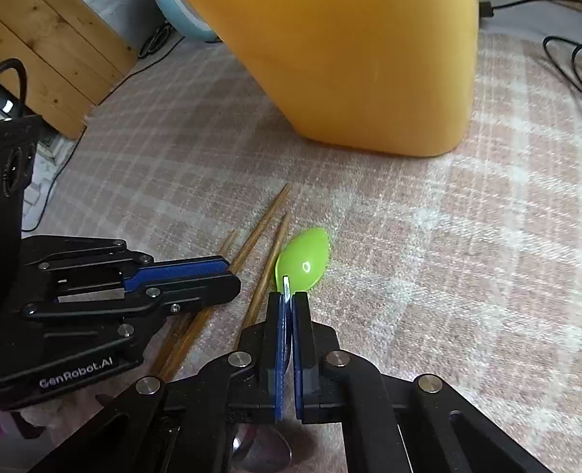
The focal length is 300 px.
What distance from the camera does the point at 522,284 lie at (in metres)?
0.10

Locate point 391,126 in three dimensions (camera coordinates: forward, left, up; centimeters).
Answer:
(13.5, -5.1, 5.4)

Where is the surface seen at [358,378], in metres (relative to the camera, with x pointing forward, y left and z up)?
(0.071, -0.018, -0.038)

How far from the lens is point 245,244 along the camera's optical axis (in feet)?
0.58

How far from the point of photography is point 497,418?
3.44 inches

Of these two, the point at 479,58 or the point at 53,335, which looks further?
the point at 479,58

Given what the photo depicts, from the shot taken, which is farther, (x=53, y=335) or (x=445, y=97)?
(x=445, y=97)

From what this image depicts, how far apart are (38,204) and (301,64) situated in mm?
536

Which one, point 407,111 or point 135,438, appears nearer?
point 135,438

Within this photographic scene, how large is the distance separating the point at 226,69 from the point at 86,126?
37.5cm

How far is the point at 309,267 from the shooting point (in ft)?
0.48

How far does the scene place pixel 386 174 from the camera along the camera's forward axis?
157 mm

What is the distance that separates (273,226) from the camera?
175 mm

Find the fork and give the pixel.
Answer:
(287,287)

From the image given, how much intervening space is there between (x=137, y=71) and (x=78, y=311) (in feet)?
1.73

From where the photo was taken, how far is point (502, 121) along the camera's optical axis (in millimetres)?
136

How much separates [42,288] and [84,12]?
2.015 ft

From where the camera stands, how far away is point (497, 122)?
5.40 inches
